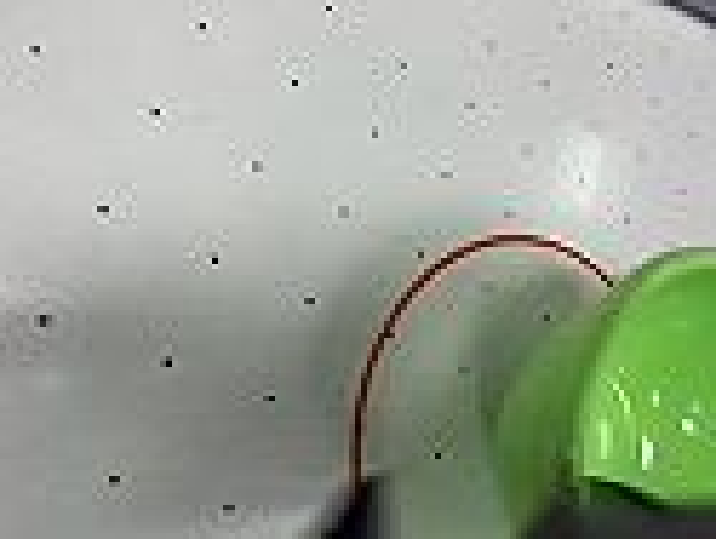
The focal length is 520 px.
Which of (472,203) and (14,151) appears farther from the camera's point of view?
(472,203)

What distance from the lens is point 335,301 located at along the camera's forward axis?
139 mm

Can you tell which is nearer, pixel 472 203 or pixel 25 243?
pixel 25 243

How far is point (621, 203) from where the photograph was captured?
0.610 feet

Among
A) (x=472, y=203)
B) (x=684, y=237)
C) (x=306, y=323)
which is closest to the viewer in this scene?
(x=306, y=323)

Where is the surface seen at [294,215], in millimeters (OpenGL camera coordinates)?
(-16, 14, -138)

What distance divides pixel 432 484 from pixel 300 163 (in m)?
0.095

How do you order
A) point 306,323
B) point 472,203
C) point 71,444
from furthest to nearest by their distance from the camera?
point 472,203 → point 306,323 → point 71,444

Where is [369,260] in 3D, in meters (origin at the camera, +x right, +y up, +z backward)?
(0.003, 0.002, -0.144)

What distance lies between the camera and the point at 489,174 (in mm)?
164

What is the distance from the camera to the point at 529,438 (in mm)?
120

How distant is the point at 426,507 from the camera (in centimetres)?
14.1

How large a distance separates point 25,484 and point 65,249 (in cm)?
4.9

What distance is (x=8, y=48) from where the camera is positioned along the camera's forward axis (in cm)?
11.8

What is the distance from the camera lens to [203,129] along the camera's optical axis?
0.432ft

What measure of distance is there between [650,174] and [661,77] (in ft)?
0.146

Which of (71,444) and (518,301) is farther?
(518,301)

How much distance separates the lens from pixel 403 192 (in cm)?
15.1

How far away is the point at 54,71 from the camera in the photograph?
12.1cm

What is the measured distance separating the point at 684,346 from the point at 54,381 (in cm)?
16.8

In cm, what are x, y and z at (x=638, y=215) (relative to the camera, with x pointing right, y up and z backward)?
(10.5, 2.0, -18.9)

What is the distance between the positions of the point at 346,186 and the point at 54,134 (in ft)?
0.227
